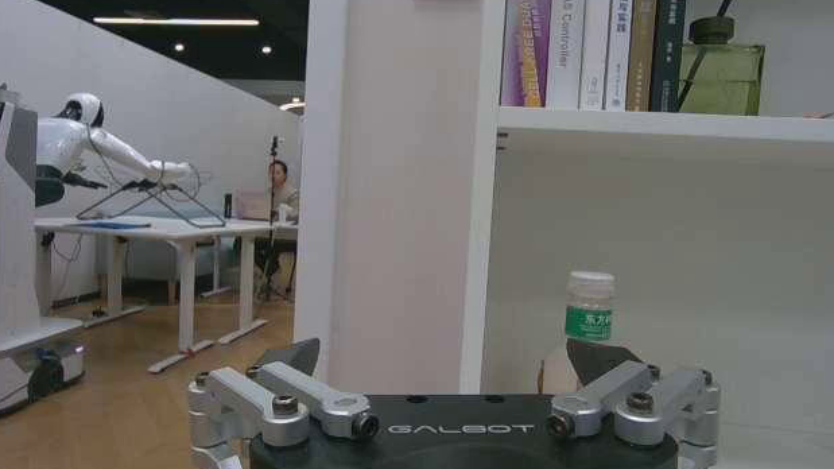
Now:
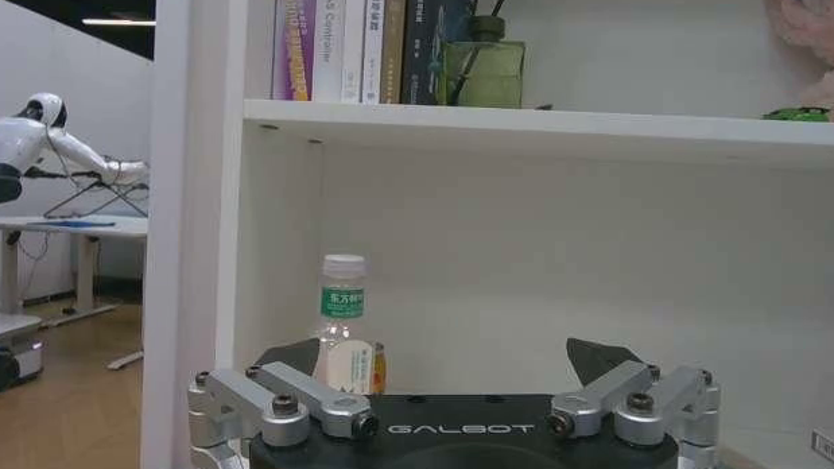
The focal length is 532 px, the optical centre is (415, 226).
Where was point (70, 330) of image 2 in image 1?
[102, 332]
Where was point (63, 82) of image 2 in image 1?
[90, 81]
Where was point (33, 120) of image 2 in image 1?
[73, 121]
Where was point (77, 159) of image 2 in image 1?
[120, 160]
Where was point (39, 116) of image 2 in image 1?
[78, 116]
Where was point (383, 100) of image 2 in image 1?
[630, 107]
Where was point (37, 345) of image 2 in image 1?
[79, 349]
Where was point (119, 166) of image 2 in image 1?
[162, 166]
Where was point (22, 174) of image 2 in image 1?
[63, 175]
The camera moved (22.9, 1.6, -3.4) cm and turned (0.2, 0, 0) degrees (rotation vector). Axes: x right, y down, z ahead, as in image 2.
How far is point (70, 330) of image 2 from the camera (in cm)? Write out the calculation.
In image 1: (102, 332)
Lens distortion: small
Corrected for the turn = (102, 332) rotated by (-0.2, 0, 0) degrees = (102, 334)
Shift in x = 102 - 70 = 32 px
Pixels from centre = 102 - 415 = -313 px
Depth = (focal length × move right - pixels from centre × move ahead) / shift = (532 × 22.9 - (-313) × (-3.4)) / 32 = (12182.8 - 1064.2) / 32 = 11118.6 / 32 = 347.5 cm
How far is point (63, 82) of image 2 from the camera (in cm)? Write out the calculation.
In image 1: (90, 81)
Lens distortion: small
Corrected for the turn = (90, 81) rotated by (-0.2, 0, 0) degrees = (90, 83)
Shift in x = 90 - 63 = 27 px
Pixels from centre = 90 - 415 = -325 px
Depth = (focal length × move right - pixels from centre × move ahead) / shift = (532 × 22.9 - (-325) × (-3.4)) / 27 = (12182.8 - 1105) / 27 = 11077.8 / 27 = 410.3 cm
